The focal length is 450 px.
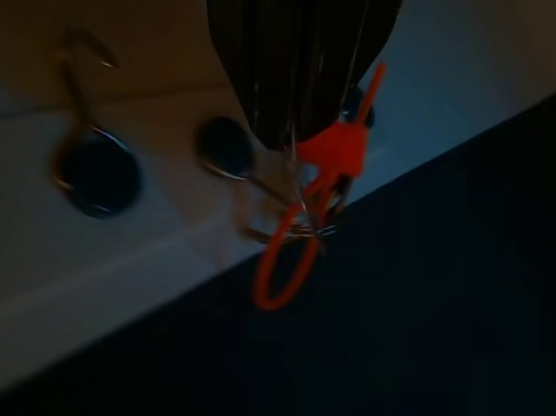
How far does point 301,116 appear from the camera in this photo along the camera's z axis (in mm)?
89

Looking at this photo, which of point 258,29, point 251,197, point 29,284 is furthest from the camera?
point 251,197

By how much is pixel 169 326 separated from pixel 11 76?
70 mm

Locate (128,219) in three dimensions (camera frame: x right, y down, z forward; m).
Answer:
(-0.037, 0.003, 0.110)

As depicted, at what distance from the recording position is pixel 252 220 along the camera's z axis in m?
0.140

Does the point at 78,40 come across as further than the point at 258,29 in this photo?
Yes

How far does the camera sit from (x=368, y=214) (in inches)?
7.53

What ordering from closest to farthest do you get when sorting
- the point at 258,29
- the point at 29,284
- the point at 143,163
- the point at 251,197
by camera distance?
the point at 258,29, the point at 29,284, the point at 143,163, the point at 251,197

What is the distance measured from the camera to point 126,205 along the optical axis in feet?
0.356

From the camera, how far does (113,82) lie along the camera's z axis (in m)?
0.110

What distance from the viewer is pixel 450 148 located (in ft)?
0.881

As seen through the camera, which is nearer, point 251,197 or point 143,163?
point 143,163

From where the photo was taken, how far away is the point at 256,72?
0.258ft

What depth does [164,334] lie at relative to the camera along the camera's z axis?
0.373 feet

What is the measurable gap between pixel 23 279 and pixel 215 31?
0.210 ft

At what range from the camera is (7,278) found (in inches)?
3.46

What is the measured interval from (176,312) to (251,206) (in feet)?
0.134

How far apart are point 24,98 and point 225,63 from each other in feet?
0.159

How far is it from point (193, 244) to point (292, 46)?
67 millimetres

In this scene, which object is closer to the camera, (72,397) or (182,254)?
(72,397)

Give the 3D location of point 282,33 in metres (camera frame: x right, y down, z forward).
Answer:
(0.001, -0.028, 0.071)

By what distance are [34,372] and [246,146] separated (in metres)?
0.084

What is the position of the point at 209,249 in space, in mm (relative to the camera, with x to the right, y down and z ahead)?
(-20, 12, 127)
